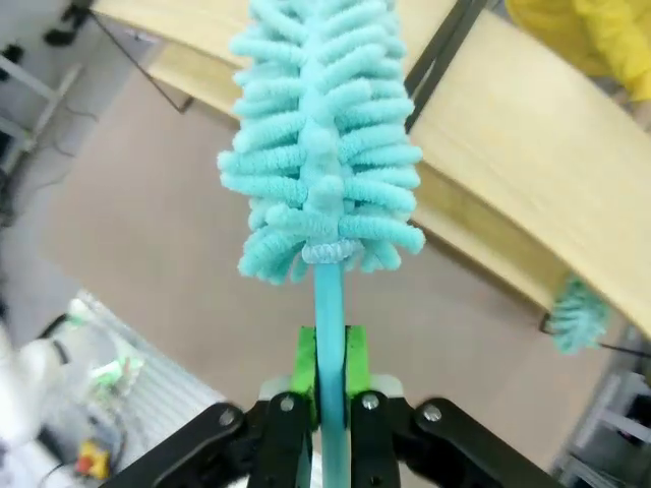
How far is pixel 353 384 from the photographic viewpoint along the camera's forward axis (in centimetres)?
10.9

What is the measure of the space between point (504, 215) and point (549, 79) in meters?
0.16

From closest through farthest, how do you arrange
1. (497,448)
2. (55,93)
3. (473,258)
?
(497,448)
(473,258)
(55,93)

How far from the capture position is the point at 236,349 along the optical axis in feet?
2.03

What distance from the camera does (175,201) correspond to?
645 millimetres

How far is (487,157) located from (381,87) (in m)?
0.22

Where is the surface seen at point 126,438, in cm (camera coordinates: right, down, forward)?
(-49.6, 46.9, 73.8)

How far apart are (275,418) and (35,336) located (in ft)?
7.07

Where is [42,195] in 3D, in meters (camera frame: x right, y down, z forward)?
(-1.561, -0.300, 1.586)

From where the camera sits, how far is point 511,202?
0.28m

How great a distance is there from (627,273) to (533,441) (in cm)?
48.6

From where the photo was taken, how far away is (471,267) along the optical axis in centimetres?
61.3

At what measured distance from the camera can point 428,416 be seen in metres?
0.09

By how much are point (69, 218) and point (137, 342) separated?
1.059 feet

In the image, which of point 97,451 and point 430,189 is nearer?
point 430,189

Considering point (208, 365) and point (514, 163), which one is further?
point (208, 365)

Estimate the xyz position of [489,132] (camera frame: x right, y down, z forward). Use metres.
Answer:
(0.142, -0.102, 0.287)

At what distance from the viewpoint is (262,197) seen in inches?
4.52

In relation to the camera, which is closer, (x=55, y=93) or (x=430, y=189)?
(x=430, y=189)

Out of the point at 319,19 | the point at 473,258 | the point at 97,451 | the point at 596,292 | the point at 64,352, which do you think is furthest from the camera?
the point at 97,451

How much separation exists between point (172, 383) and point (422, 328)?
562 millimetres

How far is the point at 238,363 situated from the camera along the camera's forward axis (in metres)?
0.62

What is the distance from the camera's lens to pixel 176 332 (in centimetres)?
62.6
